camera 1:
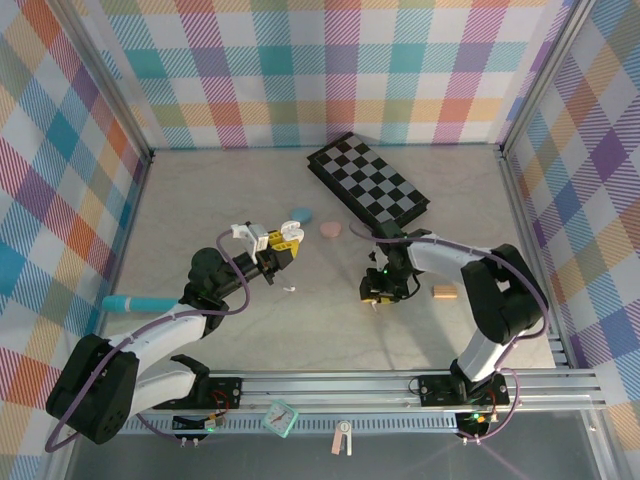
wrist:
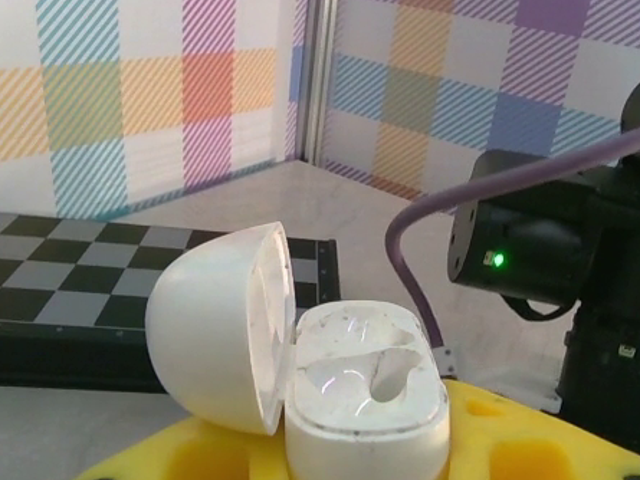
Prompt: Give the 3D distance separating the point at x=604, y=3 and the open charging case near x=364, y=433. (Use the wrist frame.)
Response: The distance is about 728 mm.

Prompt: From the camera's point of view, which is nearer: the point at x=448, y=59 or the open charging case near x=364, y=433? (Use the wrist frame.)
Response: It's the open charging case near x=364, y=433.

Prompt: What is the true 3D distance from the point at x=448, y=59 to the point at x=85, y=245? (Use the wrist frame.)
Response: Looks like 534 mm.

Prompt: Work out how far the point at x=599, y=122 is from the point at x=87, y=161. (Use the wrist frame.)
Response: I get 613 mm.

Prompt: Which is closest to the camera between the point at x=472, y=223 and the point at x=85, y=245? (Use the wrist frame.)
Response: The point at x=472, y=223, I think.

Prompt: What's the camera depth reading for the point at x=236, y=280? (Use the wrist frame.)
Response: The camera is 72 mm from the point at x=236, y=280.

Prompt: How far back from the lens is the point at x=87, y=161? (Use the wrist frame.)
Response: Approximately 637 mm.

